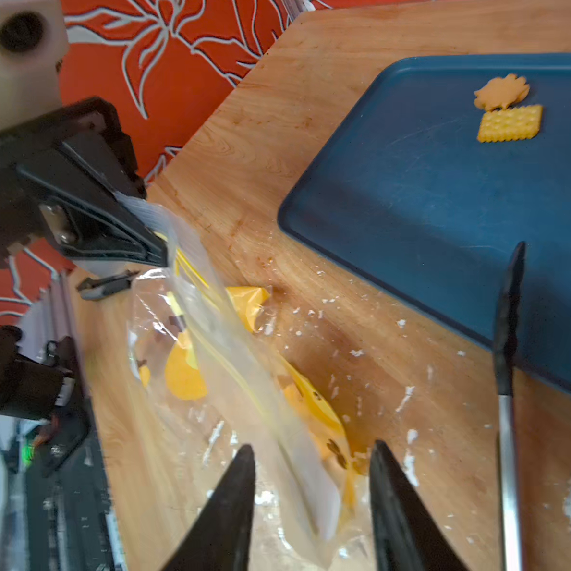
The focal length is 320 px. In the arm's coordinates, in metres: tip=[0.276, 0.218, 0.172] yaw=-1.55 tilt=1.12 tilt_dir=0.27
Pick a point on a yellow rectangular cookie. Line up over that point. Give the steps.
Yellow rectangular cookie: pixel (507, 123)
Spot straight below the gripper: (423, 490)
Gap right in the image ≈ 0.128 m
Gap up in the image ≈ 0.264 m
Image right, in the arm's axes = (cos(yaw), sin(yaw)) = (cos(-1.55), sin(-1.55)) = (0.021, -1.000)
Image up, in the arm's axes = (-sin(yaw), cos(yaw)) = (1.000, 0.021)
Move = gap right × image right + gap up × image up = 0.128 × (0.021, -1.000) + 0.264 × (1.000, 0.021) = (0.267, -0.122) m
New position = tip + move = (0.276, 0.218) + (0.267, -0.122) = (0.543, 0.096) m
Length of the move = √(0.267² + (-0.122)²) = 0.294 m
Lined up already (within 0.02 m)? 0.294 ≥ 0.02, so no
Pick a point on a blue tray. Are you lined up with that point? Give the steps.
Blue tray: pixel (418, 203)
Spot straight below the gripper: (423, 490)
Gap right in the image ≈ 0.037 m
Gap up in the image ≈ 0.220 m
Image right, in the arm's axes = (cos(yaw), sin(yaw)) = (cos(-1.55), sin(-1.55)) = (0.021, -1.000)
Image up, in the arm's axes = (-sin(yaw), cos(yaw)) = (1.000, 0.021)
Move = gap right × image right + gap up × image up = 0.037 × (0.021, -1.000) + 0.220 × (1.000, 0.021) = (0.221, -0.032) m
New position = tip + move = (0.276, 0.218) + (0.221, -0.032) = (0.497, 0.186) m
Length of the move = √(0.221² + (-0.032)²) = 0.223 m
Lined up (within 0.02 m)? 0.223 ≥ 0.02, so no
